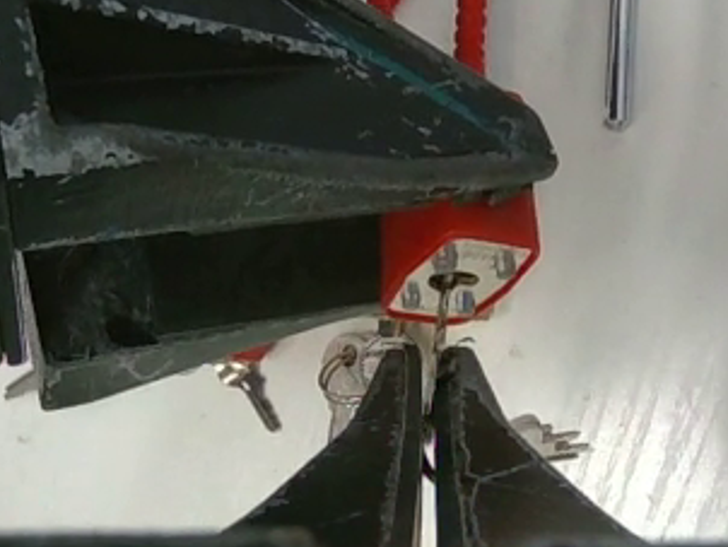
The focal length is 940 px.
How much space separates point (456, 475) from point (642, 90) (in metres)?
0.159

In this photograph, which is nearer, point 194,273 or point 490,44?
point 194,273

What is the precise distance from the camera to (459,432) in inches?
4.12

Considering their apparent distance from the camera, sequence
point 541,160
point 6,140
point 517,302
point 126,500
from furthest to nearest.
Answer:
point 126,500, point 517,302, point 541,160, point 6,140

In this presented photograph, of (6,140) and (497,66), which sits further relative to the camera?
(497,66)

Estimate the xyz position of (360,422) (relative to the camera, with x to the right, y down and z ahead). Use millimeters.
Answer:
(0, 17, 109)

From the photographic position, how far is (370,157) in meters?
0.132

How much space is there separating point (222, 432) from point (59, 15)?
7.50 inches

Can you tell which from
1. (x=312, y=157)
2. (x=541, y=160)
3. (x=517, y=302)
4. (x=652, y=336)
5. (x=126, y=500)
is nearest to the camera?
(x=312, y=157)

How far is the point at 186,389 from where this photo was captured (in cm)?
29.9

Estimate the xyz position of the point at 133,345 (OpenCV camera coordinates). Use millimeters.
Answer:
(-37, 12, 155)

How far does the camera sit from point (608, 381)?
220 millimetres

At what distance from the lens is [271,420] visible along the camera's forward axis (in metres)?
0.275

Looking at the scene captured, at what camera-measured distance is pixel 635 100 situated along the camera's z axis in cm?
22.5

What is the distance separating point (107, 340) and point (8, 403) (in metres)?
0.216

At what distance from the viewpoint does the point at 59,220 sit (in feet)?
0.364

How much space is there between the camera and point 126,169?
107mm

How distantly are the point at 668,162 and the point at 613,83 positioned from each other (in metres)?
0.024

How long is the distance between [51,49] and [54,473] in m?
0.241

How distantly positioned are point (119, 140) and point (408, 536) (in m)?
0.054

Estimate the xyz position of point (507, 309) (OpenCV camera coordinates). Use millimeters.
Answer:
(37, 9, 238)

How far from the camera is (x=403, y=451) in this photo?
10.0 cm

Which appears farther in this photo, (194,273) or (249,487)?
(249,487)
